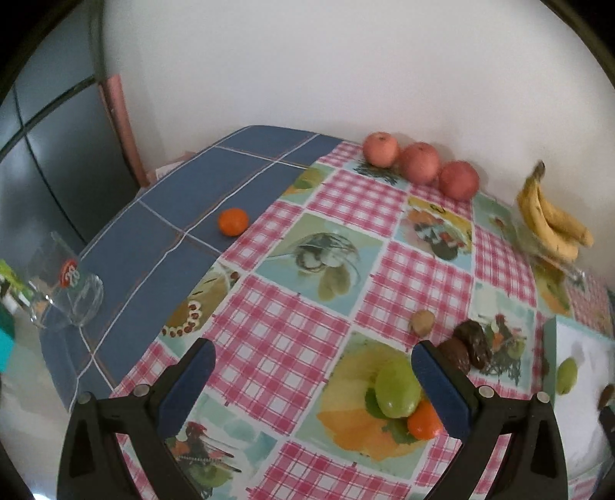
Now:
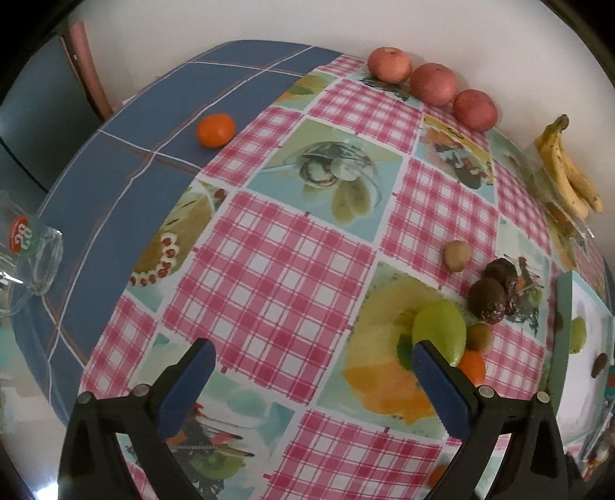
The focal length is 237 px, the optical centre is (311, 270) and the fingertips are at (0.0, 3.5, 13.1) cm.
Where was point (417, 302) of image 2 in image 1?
[384, 362]
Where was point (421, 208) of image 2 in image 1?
[395, 285]
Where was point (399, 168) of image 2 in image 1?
[379, 252]
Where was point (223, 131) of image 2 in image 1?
[239, 223]
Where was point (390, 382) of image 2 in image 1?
[358, 425]
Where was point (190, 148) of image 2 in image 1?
[213, 233]
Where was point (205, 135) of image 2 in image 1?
[225, 225]
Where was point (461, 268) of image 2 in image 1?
[427, 333]
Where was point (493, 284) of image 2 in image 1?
[454, 343]
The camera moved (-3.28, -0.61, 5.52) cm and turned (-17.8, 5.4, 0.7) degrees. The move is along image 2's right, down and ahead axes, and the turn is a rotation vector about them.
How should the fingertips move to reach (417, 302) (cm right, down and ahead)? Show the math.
Same point in image 1: (384, 362)
Lens distortion: small
Without the rotation = (384, 362) rotated by (17.8, -5.4, -0.7) degrees = (357, 282)
Parallax in x = 357 - 417 = -60 px
Pixels from centre = 357 - 311 = 46 px
Depth = (focal length × move right - pixels from centre × move ahead) / parallax = (237 × (-3.28) - 46 × 5.52) / (-60) = (-777.36 - 253.92) / (-60) = -1031.28 / (-60) = 17.2 cm
Right of the camera ≈ 8.4 cm
Down from the camera ≈ 2.5 cm
From the fingertips = (right, down, depth) - fingertips = (8.4, 2.5, 17.2) - (0.0, 3.5, 13.1) = (8.4, -1.0, 4.1) cm
Between the fingers? no
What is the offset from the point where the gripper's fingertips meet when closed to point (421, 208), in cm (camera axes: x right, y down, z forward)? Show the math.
Same point in image 1: (395, 285)
Lens distortion: too large to triangulate
Estimated depth ≈ 19.6 cm
Right of the camera ≈ 10.2 cm
Down from the camera ≈ -5.7 cm
From the fingertips = (right, down, depth) - fingertips = (10.2, -5.7, 19.6) - (0.0, 3.5, 13.1) = (10.2, -9.2, 6.5) cm
Between the fingers? no
